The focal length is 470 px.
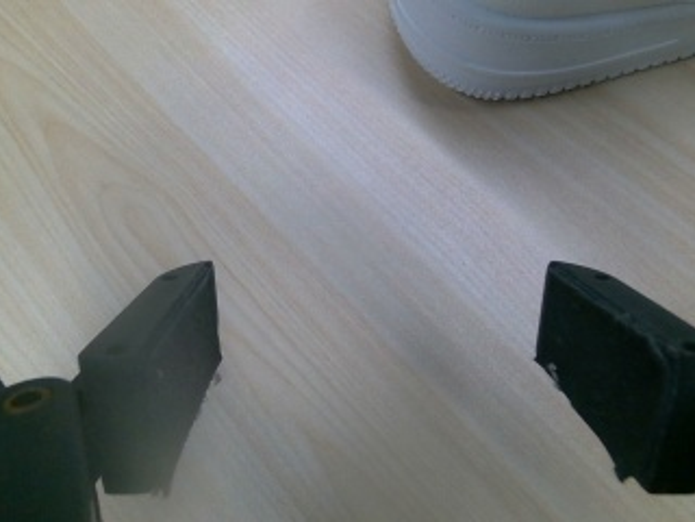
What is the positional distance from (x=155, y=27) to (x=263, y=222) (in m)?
0.10

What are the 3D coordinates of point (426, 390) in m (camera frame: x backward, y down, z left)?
(-0.152, 0.041, -0.025)

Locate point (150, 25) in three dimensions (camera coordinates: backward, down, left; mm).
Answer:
(-187, -95, 79)

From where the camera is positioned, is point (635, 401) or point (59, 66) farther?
point (59, 66)

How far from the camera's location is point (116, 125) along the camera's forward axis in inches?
7.07

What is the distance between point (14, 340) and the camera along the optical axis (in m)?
0.17

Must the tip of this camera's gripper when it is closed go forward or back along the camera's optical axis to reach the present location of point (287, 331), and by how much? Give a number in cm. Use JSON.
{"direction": "forward", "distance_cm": 4.6}

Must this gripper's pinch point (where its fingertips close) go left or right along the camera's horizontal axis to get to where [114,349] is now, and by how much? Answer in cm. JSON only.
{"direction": "left", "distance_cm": 4.0}

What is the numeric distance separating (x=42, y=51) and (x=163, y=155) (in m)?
0.07

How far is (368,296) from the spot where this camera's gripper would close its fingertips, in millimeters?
47

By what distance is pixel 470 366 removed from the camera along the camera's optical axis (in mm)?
152

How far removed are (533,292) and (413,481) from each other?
71 mm

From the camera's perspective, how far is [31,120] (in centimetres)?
18.3

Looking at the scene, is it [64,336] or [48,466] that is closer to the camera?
[48,466]

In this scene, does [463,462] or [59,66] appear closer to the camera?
[463,462]

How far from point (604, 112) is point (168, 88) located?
0.16m

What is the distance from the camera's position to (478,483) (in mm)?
145

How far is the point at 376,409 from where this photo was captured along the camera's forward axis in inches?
5.96

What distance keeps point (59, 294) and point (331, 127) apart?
4.55 inches

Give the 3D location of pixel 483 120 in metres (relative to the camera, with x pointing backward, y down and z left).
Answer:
(-0.169, -0.050, -0.048)

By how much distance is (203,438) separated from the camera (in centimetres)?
15.3

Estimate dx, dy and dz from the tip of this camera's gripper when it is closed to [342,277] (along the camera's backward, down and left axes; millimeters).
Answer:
(-49, -1, 8)

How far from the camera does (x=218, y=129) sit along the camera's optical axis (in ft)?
0.58

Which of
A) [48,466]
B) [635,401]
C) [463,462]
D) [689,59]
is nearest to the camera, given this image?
[48,466]

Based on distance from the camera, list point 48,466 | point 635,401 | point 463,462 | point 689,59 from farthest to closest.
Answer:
point 689,59 → point 463,462 → point 635,401 → point 48,466

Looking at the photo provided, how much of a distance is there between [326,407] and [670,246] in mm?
124

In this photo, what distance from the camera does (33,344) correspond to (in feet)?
0.54
